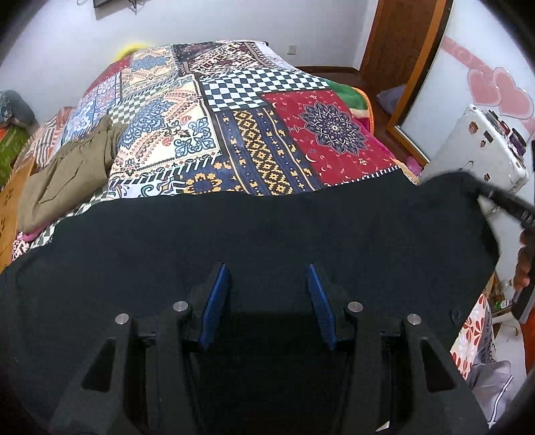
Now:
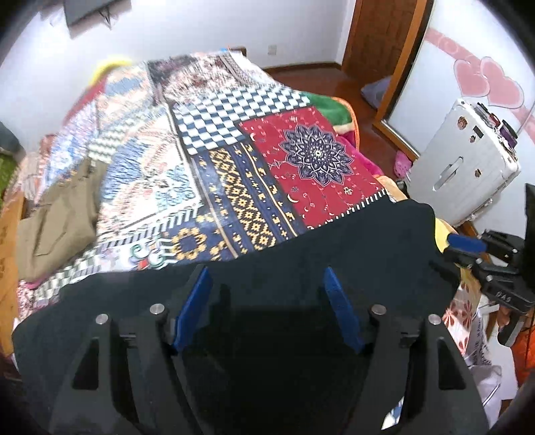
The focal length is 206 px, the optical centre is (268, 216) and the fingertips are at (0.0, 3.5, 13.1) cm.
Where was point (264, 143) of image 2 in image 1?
[285, 111]
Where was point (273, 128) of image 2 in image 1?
[293, 101]
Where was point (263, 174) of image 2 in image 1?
[283, 135]
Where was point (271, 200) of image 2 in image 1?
[289, 156]
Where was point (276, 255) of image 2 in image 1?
[290, 208]
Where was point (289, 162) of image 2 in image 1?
[308, 129]
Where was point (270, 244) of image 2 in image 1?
[287, 193]
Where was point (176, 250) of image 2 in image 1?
[189, 190]
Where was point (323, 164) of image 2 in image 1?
[339, 137]
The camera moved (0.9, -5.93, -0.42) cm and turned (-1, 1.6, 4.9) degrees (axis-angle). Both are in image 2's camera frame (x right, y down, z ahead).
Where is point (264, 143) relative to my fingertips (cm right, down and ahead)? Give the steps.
In image 1: (285, 111)
Lens distortion: too large to triangulate
Depth by eye: about 28.6 cm
Right of the camera: about -0.7 cm
Down from the camera: about -10.6 cm
Offset = (right, down, depth) - fingertips = (-0.7, -10.6, 28.6) - (0.0, 3.5, 13.1) = (-0.7, -14.1, 15.5) cm
Between the fingers? no
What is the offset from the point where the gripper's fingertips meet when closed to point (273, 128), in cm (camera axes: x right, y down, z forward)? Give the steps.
In image 1: (293, 101)
Lens distortion: too large to triangulate
Depth by eye: about 30.3 cm
Right of the camera: about 0.6 cm
Down from the camera: about -13.8 cm
Offset = (right, down, depth) - fingertips = (0.6, -13.8, 30.3) - (0.0, 3.5, 13.1) = (0.6, -17.3, 17.2) cm
Between the fingers? no
